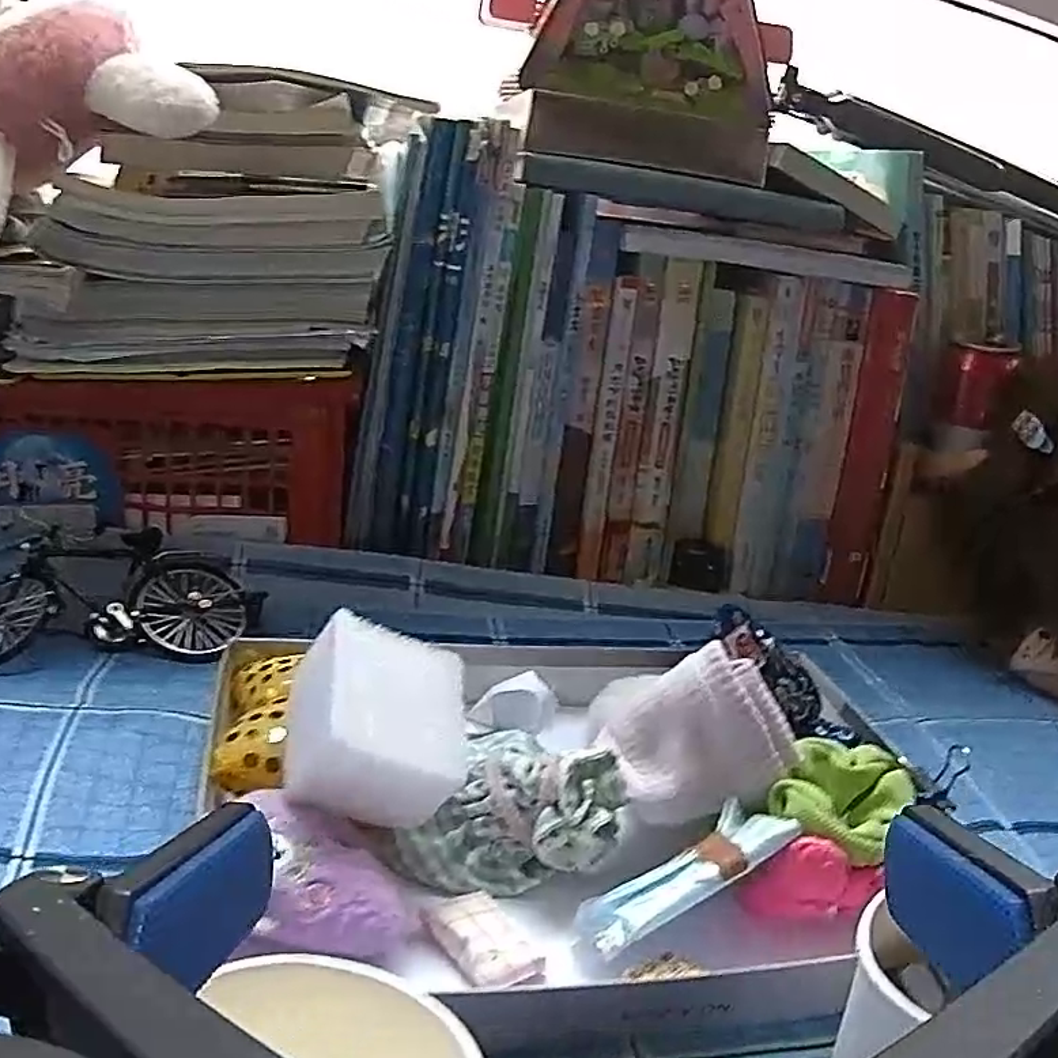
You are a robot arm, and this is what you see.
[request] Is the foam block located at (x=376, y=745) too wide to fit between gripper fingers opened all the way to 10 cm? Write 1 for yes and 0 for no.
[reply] 0
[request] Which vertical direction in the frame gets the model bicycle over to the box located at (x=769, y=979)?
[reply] Down.
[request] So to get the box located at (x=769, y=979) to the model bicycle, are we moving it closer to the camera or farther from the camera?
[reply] Farther.
